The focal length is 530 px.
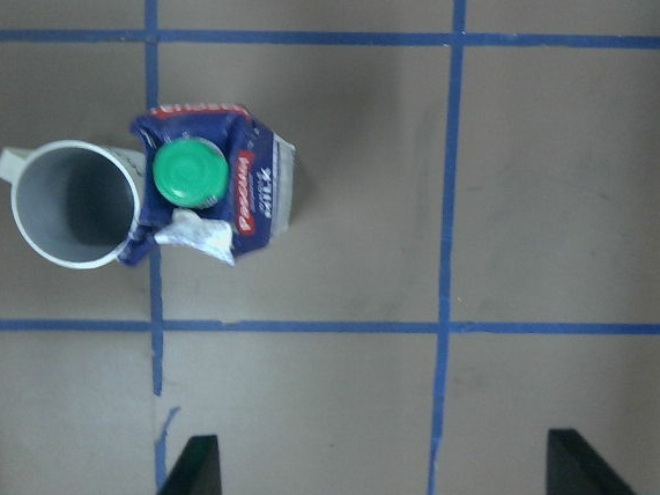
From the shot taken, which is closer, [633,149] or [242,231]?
[242,231]

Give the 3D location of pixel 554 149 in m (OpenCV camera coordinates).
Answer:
(0.184, -0.080, 0.434)

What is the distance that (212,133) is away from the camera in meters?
0.256

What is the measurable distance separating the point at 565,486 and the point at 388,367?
13.23 inches

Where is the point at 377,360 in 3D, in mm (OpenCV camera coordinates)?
(41, 98, 463)

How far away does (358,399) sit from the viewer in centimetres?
46.9

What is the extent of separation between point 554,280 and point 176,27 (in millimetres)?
373

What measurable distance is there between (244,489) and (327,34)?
1.310 feet

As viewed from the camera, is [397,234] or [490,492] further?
[490,492]

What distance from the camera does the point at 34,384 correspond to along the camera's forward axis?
0.470 meters

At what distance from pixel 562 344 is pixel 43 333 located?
0.448 m

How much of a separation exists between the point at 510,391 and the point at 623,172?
0.686 feet

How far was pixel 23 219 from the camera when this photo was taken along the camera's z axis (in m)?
0.357

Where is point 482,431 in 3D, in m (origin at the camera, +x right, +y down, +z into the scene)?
(0.136, 0.164, 0.473)

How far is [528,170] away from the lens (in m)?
0.437

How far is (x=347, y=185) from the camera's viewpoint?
44.1 cm

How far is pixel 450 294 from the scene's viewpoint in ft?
1.488

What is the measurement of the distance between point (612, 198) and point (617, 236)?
1.30 inches

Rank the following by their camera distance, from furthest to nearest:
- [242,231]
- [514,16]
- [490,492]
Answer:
[490,492] > [514,16] > [242,231]

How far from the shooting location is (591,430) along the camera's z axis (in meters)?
0.471

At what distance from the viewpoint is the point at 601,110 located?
428mm

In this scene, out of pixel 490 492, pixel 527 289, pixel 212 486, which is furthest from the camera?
pixel 490 492

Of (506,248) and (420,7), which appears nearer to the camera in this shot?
(420,7)
